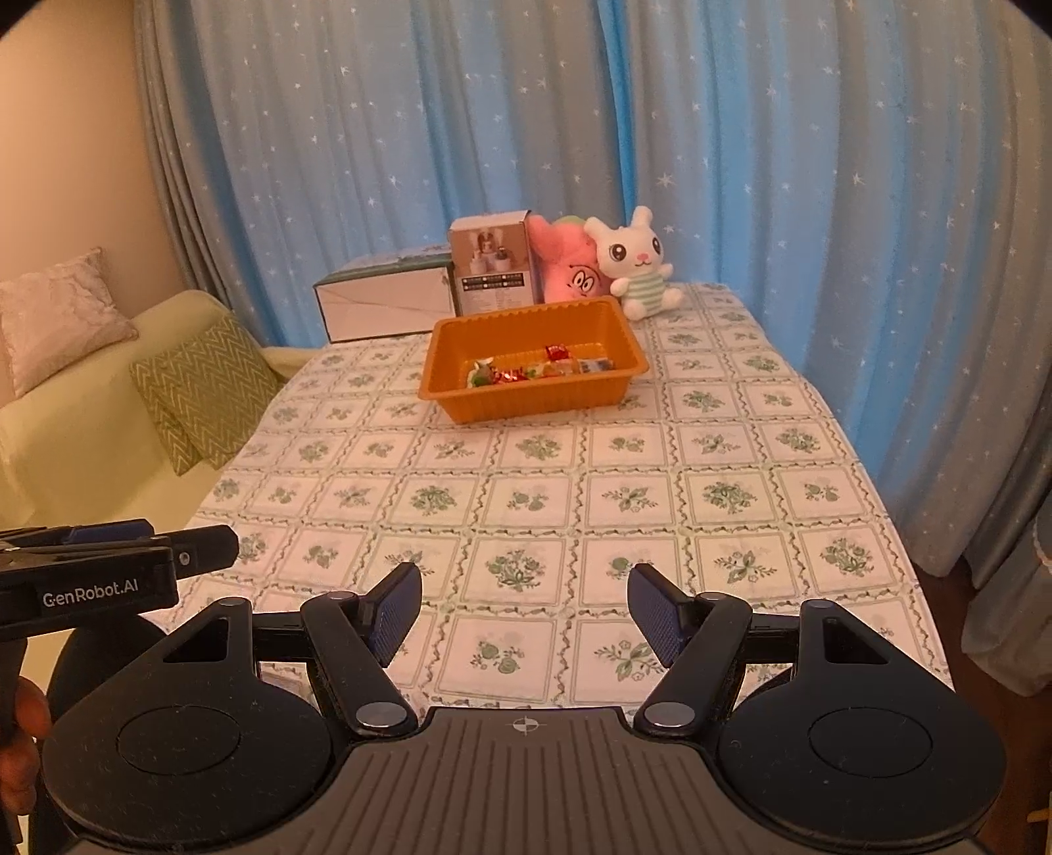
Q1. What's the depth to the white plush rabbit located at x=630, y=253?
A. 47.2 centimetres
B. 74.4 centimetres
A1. B. 74.4 centimetres

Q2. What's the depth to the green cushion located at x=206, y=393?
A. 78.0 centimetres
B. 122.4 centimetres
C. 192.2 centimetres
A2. B. 122.4 centimetres

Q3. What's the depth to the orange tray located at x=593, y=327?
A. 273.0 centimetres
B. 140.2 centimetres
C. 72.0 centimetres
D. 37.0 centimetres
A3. C. 72.0 centimetres

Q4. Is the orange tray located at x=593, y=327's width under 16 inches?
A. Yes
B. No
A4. A. Yes

